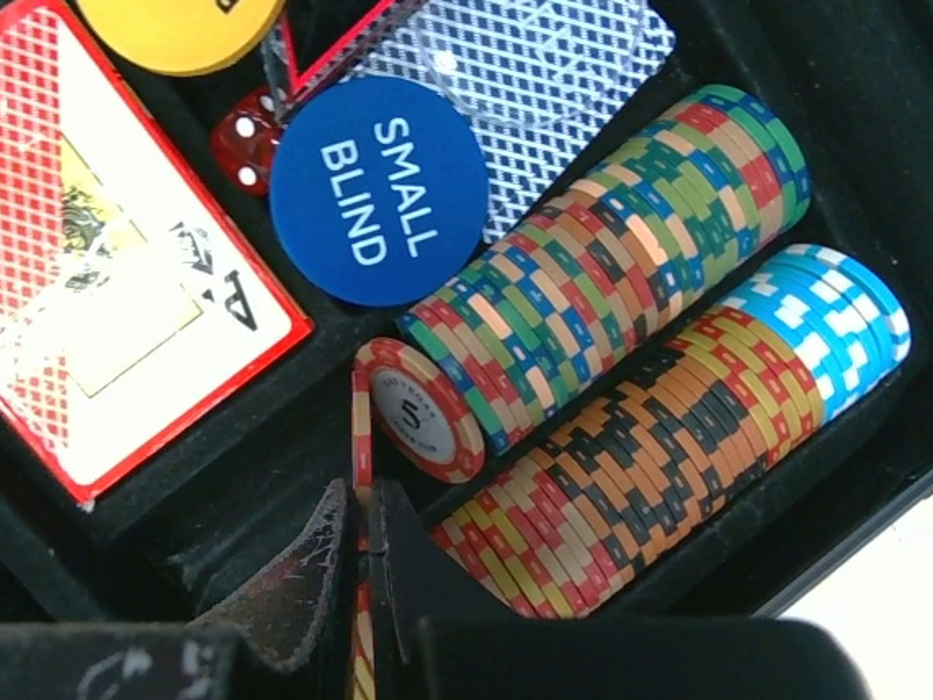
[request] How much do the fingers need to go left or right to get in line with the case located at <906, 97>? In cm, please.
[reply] Right by 10.9 cm
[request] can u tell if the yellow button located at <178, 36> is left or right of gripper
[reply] Left
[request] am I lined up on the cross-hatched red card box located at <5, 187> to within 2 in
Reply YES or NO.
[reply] NO
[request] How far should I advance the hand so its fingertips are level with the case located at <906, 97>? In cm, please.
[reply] 5.7 cm
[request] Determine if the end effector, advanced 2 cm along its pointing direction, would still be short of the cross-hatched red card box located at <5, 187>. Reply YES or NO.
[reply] YES
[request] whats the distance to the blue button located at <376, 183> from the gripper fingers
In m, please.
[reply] 0.067 m
